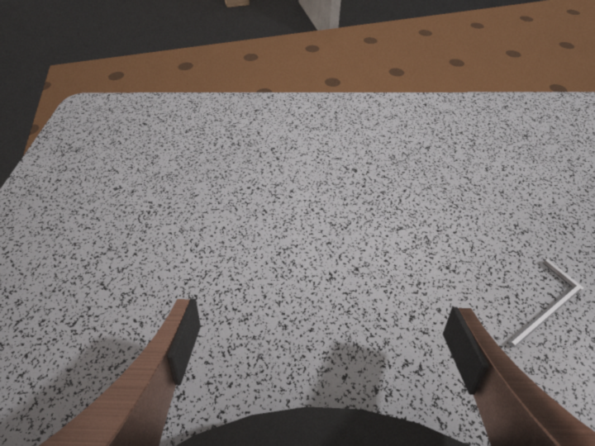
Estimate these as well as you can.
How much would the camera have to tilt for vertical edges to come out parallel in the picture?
54 deg
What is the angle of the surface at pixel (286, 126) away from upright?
90 deg
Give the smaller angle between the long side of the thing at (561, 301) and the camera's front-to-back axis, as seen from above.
57 deg
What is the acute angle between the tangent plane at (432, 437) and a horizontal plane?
3 deg
